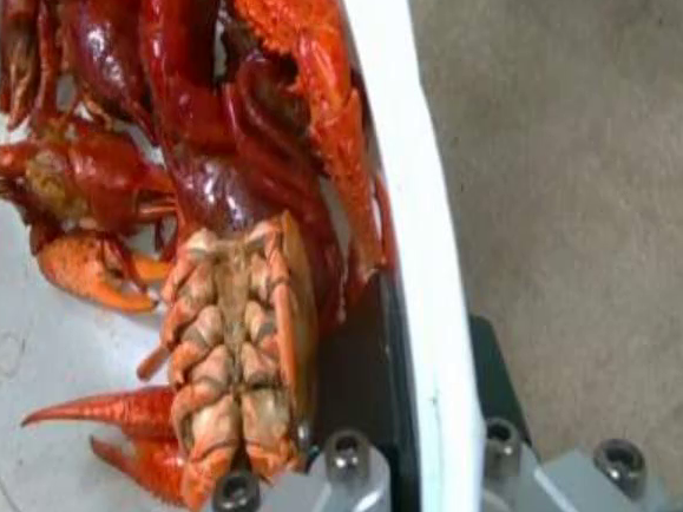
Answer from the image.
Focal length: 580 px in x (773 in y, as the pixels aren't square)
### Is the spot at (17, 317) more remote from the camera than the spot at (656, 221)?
Nope

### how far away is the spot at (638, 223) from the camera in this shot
Relative to the camera, the spot at (638, 223) sits at a depth of 26.1 in.

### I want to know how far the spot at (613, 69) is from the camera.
The spot at (613, 69) sits 26.5 in from the camera.

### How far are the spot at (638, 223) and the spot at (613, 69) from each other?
The 3D distance between the spot at (638, 223) and the spot at (613, 69) comes to 5.5 in.

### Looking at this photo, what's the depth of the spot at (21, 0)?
The distance from the camera to the spot at (21, 0) is 7.1 in.

